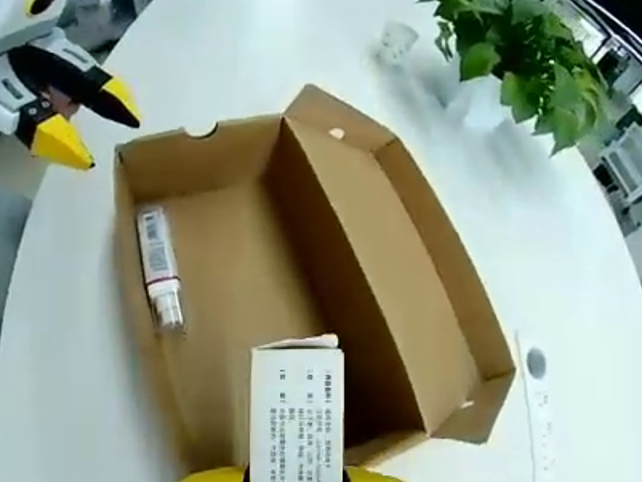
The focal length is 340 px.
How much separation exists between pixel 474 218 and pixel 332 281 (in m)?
0.270

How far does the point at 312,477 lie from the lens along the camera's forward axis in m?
0.077

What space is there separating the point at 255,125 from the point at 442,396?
0.274m

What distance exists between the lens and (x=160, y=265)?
256 mm

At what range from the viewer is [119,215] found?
223 millimetres

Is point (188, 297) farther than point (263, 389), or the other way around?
point (188, 297)

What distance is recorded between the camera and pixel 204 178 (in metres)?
0.322

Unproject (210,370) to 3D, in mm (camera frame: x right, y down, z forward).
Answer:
(-89, 103, 248)

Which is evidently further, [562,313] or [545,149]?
[545,149]

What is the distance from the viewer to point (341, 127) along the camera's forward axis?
0.348m

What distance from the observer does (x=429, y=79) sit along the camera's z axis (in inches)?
25.34

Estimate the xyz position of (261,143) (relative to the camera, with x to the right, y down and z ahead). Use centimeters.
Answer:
(-5.5, -9.6, 31.4)

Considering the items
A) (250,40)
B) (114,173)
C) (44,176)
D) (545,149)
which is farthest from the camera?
(545,149)

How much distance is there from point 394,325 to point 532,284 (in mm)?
317

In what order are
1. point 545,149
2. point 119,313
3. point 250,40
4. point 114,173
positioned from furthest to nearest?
point 545,149 > point 250,40 > point 119,313 > point 114,173

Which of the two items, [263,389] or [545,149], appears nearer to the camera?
[263,389]

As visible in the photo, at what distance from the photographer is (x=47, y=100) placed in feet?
0.540

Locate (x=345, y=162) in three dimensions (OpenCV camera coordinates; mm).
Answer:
(24, -78, 327)

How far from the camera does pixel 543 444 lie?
0.964ft

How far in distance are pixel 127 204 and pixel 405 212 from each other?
28.4 cm

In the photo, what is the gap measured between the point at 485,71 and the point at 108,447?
1.993 ft

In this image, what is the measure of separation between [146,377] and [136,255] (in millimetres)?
103

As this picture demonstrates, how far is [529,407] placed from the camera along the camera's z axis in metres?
0.313
